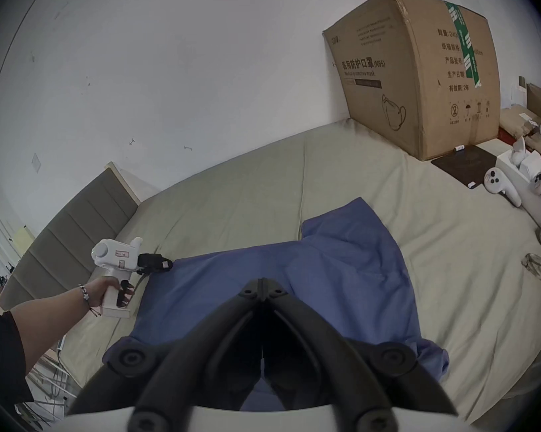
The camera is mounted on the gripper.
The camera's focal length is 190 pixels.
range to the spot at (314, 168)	60.0 cm.
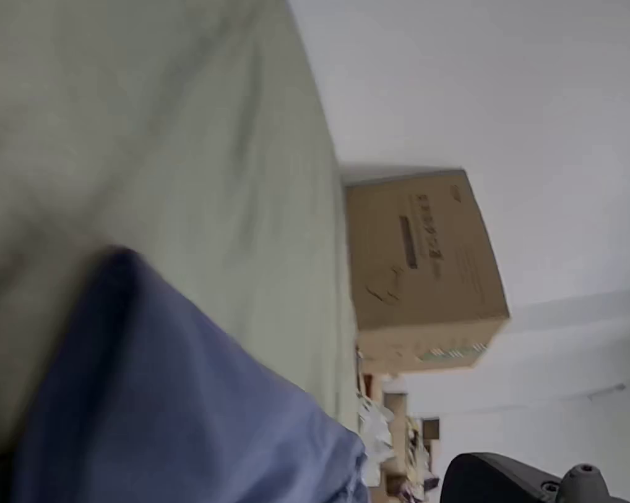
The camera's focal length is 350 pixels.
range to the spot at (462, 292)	103.5 cm.
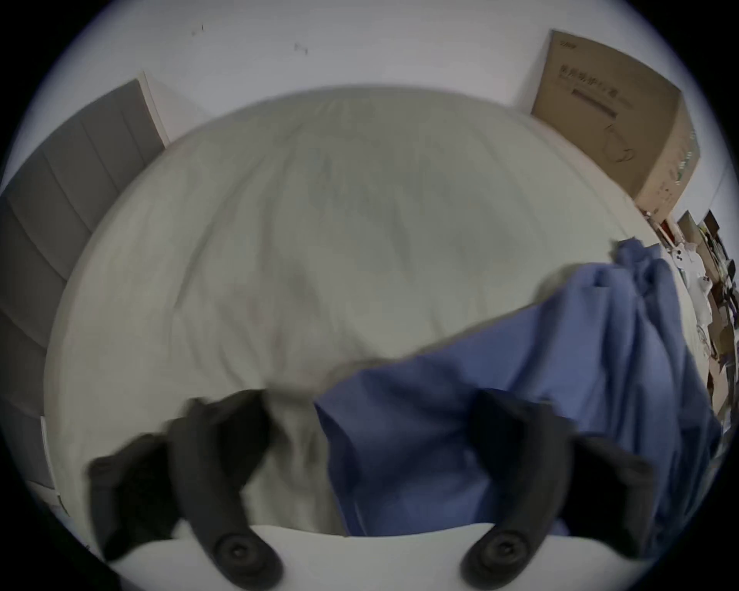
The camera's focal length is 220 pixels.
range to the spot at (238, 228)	13.4 cm.
